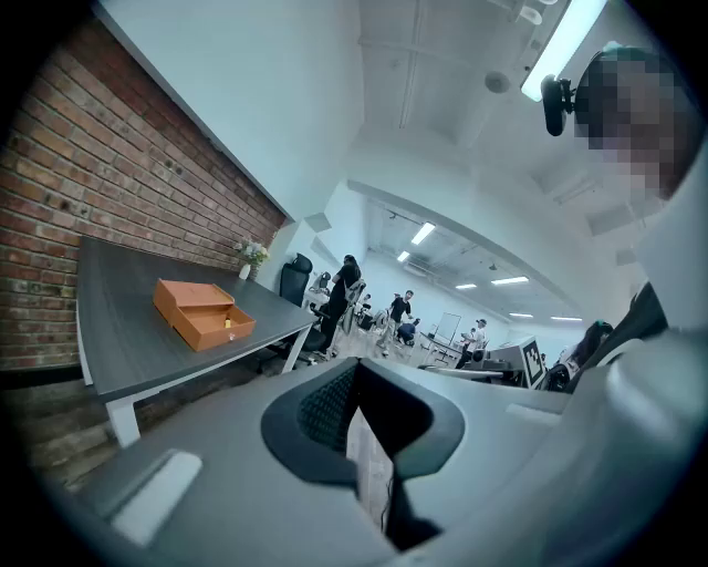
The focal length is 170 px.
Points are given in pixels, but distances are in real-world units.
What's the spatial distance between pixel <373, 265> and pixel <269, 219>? The distance is about 4.25 m.
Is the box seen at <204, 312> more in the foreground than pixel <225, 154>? yes
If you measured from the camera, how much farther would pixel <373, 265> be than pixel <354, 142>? by 3.66 m
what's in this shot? A wide fisheye view of a bright workspace with a brick wall, a dark desk in the foreground, and several people and equipment farther back.
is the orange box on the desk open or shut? Open
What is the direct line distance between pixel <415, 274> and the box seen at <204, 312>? Straight line: 5.38 m.
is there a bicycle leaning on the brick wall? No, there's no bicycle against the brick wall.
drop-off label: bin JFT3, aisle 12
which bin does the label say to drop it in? The label says bin JFT3.
